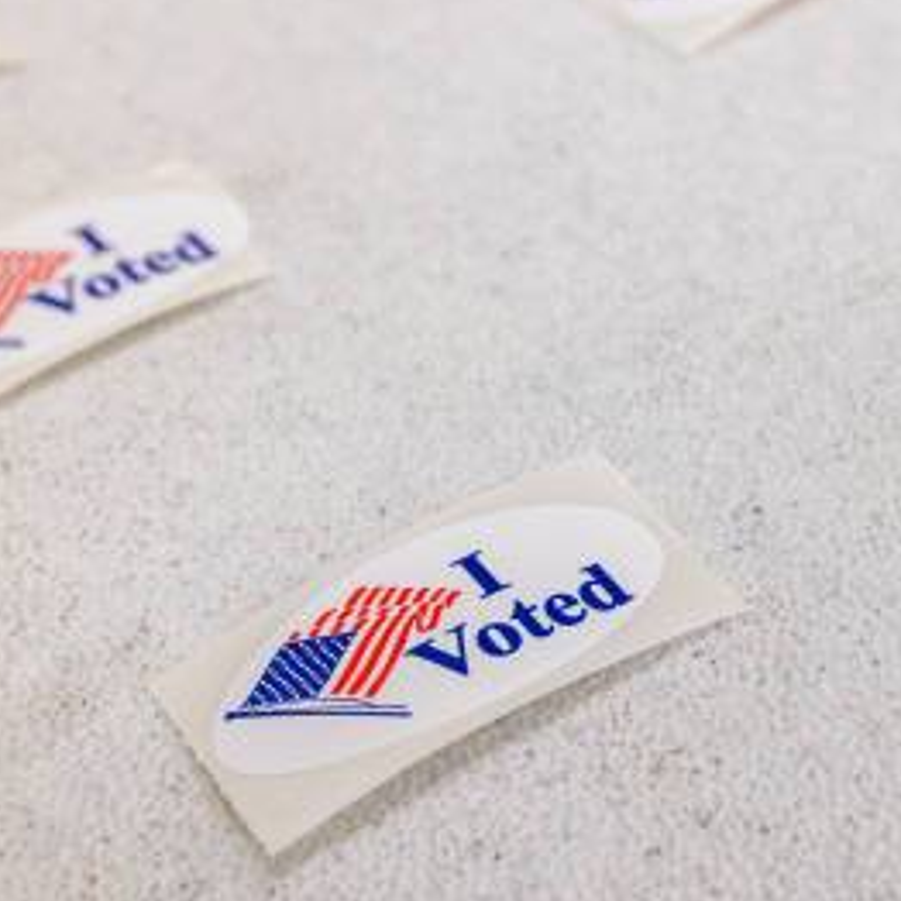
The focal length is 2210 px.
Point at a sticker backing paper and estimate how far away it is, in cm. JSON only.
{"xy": [435, 644], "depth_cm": 23.7}
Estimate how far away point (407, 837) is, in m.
0.228
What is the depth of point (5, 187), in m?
0.299
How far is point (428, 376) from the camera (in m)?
0.270
